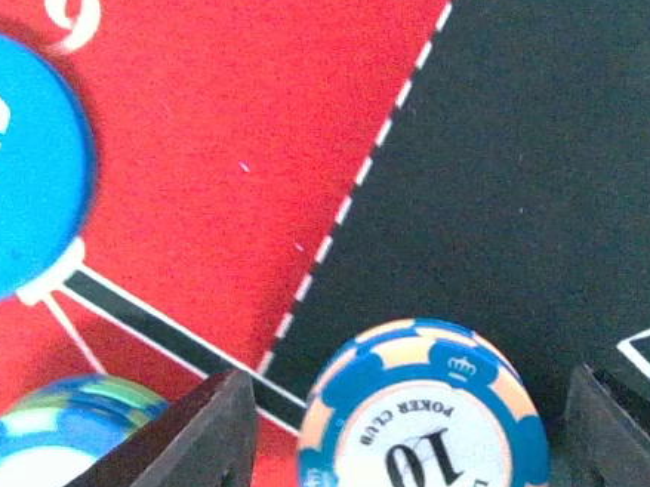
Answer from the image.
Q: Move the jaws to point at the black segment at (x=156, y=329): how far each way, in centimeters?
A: left: 4.5 cm, up: 0.7 cm
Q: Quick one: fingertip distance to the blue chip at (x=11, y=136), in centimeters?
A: 8.2 cm
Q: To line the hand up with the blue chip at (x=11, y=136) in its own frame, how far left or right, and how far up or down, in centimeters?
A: left: 6.9 cm, up: 3.9 cm
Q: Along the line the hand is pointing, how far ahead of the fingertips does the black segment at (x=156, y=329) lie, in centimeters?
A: 1.0 cm
